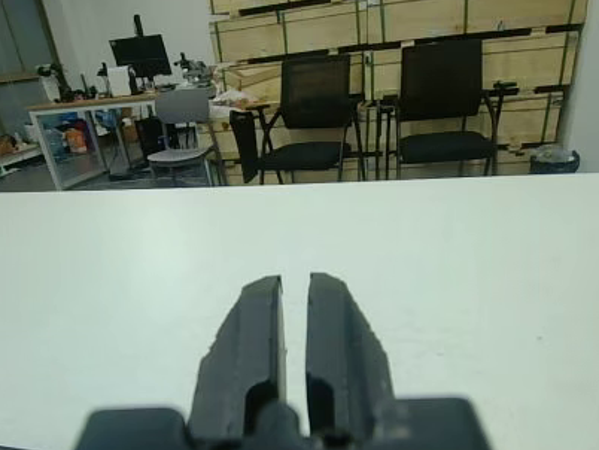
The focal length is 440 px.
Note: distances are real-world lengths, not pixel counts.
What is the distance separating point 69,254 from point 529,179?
0.553 meters

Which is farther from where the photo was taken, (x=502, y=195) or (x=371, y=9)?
(x=371, y=9)

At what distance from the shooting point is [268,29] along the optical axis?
2.996 metres

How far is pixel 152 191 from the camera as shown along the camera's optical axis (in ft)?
2.273

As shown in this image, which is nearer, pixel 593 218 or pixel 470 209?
pixel 593 218

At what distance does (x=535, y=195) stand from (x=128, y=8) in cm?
493.6

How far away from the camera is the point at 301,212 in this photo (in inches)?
21.32

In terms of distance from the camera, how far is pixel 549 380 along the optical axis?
23.6cm

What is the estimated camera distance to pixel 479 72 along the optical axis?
2388mm

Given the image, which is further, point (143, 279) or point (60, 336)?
point (143, 279)

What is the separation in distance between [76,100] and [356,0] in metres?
2.208

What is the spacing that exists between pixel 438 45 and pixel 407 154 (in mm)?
581

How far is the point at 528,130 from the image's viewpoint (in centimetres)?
248.6

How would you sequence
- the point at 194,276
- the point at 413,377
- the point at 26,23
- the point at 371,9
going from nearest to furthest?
the point at 413,377 < the point at 194,276 < the point at 371,9 < the point at 26,23

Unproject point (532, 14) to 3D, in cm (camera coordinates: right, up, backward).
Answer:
(113.2, 100.9, -236.4)

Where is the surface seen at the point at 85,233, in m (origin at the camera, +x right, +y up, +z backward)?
(-0.262, -0.010, -0.545)

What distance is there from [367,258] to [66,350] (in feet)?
0.844

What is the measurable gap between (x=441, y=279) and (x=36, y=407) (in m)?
0.301

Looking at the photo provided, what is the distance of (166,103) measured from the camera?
2.792 m

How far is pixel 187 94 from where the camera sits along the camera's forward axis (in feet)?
9.038

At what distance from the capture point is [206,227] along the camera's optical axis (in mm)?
522

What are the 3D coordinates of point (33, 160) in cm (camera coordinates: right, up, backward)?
(-261.5, 62.7, -447.8)

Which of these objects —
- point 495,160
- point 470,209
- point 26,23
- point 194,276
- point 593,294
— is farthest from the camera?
point 26,23
